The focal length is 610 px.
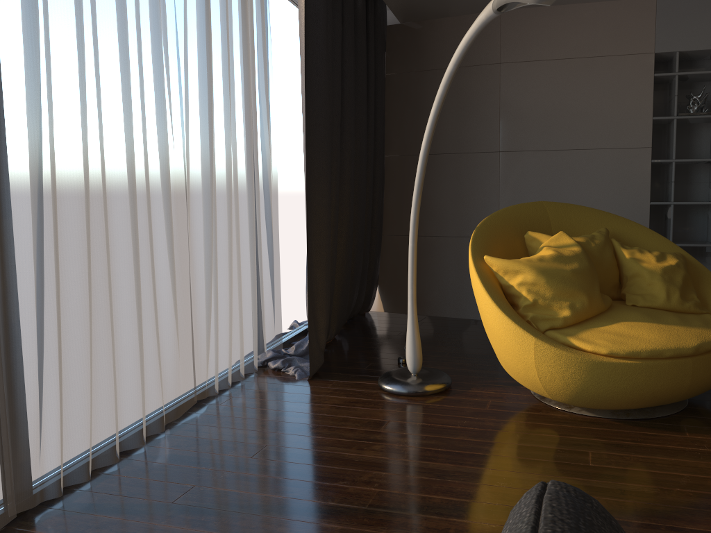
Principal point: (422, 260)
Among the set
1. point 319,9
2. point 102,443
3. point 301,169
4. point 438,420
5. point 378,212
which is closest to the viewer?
point 102,443

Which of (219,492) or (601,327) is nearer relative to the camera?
(219,492)

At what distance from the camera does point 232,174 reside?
335cm

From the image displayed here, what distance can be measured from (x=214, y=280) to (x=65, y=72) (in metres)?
1.28

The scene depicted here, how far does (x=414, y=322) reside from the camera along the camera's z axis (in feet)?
10.9

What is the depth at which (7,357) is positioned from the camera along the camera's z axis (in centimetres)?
192

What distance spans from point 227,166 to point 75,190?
1120 millimetres

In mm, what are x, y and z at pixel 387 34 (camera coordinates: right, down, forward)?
(-303, -1941, 5242)

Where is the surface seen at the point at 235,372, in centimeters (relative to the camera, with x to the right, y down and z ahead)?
(-104, 62, 341)

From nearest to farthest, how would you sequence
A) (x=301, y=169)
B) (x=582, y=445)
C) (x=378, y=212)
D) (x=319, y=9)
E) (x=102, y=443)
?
(x=102, y=443), (x=582, y=445), (x=319, y=9), (x=301, y=169), (x=378, y=212)

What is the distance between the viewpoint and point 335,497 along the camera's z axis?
6.93ft

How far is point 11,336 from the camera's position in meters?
1.93

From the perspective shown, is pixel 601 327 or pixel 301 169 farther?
pixel 301 169

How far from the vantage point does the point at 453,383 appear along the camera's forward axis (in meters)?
3.40

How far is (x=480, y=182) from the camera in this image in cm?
502

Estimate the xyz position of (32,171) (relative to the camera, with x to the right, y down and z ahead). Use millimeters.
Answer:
(-1230, -282, 1929)

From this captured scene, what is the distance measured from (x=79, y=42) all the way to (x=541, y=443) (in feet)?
7.62

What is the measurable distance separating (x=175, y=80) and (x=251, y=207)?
90 cm

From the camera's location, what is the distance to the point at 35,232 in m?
1.94

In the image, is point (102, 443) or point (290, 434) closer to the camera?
point (102, 443)

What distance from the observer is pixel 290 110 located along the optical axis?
4363 millimetres

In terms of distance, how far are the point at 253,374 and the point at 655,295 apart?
229cm

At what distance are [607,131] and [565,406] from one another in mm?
2535
